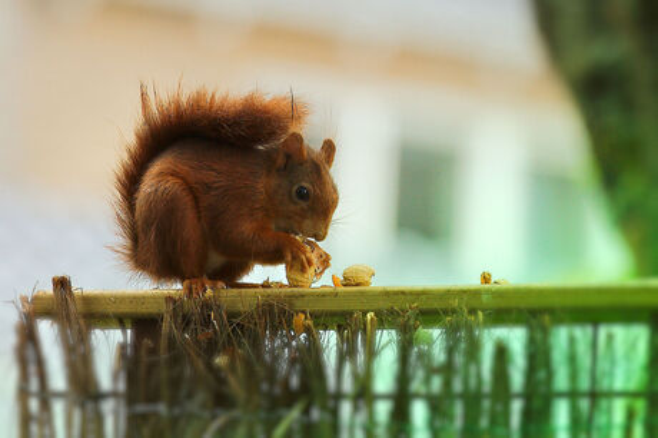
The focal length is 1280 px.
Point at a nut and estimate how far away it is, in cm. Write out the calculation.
Location: (312, 271)
Opposite edges: (291, 285), (323, 251)
Size in pixels = √((323 − 291)² + (285 − 251)²) = 47 px
Physical size ≈ 2.8 cm
Depth = focal length × physical size ÷ size in pixels = 1280 × 2.8 ÷ 47 = 76.3 cm
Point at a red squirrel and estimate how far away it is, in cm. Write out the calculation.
Location: (221, 189)
Opposite edges: (118, 212), (332, 161)
Size in pixels = √((332 − 118)² + (212 − 161)²) = 220 px
Physical size ≈ 13.4 cm
Depth = focal length × physical size ÷ size in pixels = 1280 × 13.4 ÷ 220 = 78.0 cm
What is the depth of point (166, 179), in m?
0.757
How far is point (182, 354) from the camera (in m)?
0.724
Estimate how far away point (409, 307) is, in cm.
73.0
